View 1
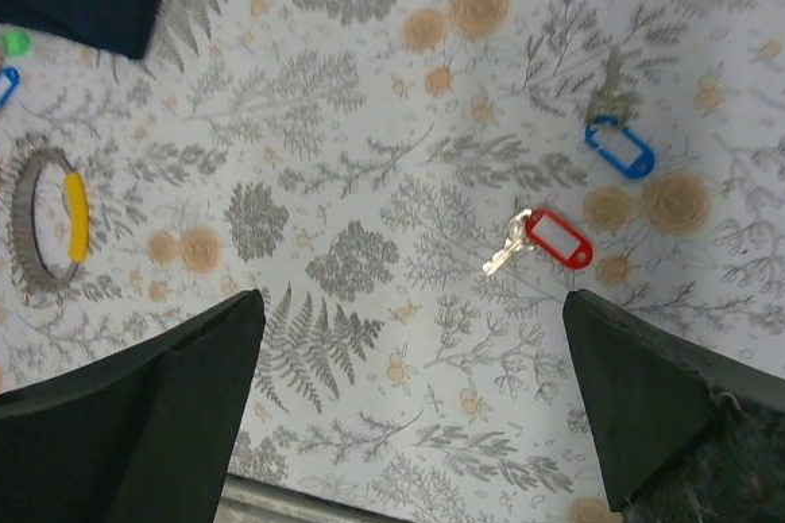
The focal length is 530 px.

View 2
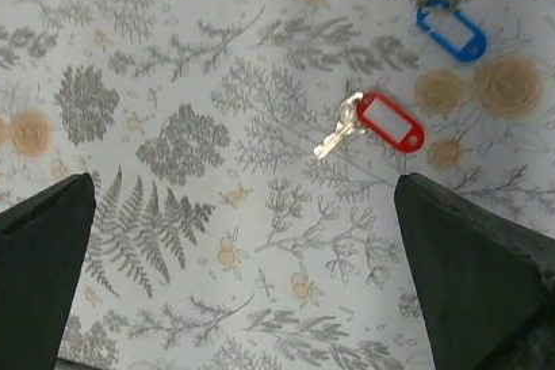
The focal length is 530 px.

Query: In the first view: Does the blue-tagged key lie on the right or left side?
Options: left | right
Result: right
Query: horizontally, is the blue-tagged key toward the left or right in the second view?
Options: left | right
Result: right
